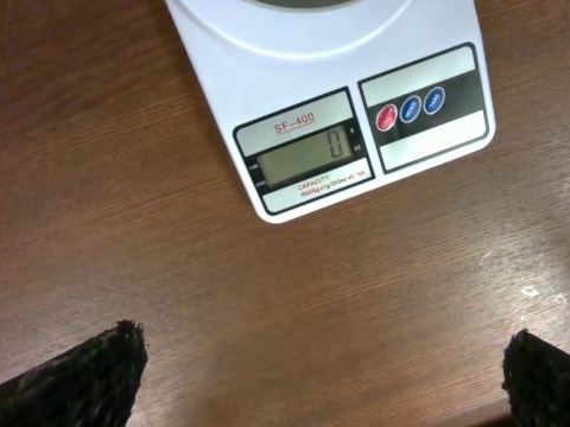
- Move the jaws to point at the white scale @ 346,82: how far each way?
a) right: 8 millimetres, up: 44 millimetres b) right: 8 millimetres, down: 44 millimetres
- a
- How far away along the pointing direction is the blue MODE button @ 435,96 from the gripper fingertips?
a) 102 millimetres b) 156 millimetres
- b
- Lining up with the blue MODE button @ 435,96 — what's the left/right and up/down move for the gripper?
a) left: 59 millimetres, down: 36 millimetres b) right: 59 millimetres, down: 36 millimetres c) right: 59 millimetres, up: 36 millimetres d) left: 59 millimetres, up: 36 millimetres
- c
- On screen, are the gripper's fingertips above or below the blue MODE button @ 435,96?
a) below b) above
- a
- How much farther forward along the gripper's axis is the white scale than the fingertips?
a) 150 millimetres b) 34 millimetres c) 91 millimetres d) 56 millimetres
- a
